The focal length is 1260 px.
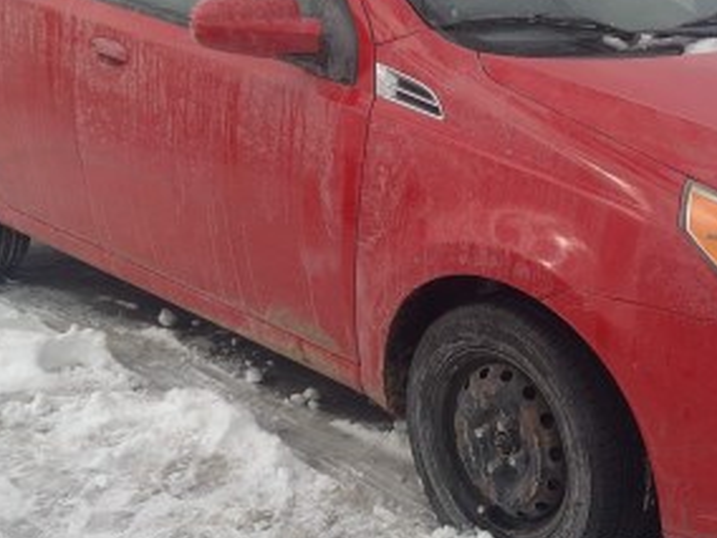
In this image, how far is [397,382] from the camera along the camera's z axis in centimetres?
310

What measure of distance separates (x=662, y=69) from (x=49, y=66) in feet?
6.49

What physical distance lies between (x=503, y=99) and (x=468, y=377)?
25.3 inches

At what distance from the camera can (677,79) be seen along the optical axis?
108 inches

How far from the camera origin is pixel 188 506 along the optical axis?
3170 mm

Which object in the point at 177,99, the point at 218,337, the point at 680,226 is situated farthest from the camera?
the point at 218,337

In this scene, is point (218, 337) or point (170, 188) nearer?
point (170, 188)

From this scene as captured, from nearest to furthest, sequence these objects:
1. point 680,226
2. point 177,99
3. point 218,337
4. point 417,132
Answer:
point 680,226 < point 417,132 < point 177,99 < point 218,337

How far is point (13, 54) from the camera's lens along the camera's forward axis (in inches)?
162

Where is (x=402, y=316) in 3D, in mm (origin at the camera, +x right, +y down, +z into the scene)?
(105, 112, 2960)

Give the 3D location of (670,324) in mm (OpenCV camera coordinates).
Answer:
(594, 107, 2359)

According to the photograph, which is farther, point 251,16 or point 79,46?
point 79,46

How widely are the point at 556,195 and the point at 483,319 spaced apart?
1.16ft

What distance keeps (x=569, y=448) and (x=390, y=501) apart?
27.5 inches

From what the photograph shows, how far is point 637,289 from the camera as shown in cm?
239

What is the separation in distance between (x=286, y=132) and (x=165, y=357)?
1192mm

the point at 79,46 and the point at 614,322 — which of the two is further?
the point at 79,46

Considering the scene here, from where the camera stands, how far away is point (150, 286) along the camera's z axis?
389 centimetres

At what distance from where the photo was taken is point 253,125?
3.23m

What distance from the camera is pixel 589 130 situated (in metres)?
2.56

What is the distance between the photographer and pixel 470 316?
2771 mm

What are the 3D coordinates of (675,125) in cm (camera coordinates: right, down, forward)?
(65, -30, 252)

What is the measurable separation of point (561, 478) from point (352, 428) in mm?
973
